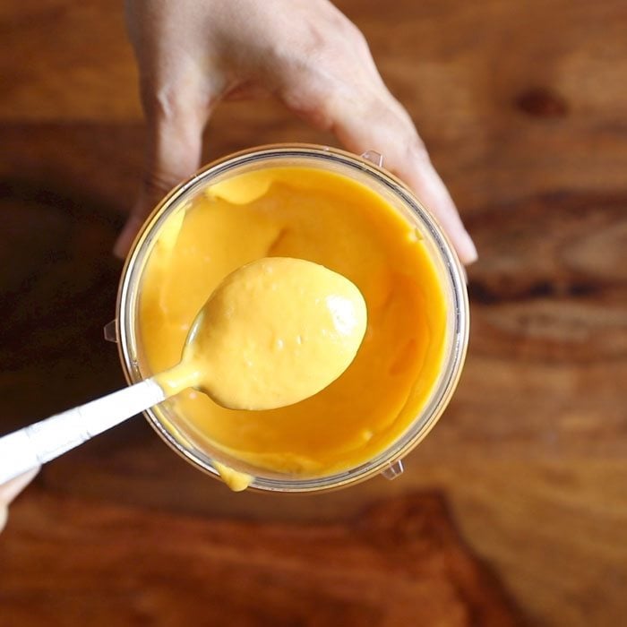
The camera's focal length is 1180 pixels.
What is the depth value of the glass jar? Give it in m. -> Roughly 0.322 m.
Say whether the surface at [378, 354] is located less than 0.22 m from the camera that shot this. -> no
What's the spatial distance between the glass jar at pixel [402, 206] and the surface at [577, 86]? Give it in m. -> Best guess: 0.091 m.
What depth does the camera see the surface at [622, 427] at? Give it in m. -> It's roughly 0.376 m from the lens.
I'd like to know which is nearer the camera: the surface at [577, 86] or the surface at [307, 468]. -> Going with the surface at [307, 468].
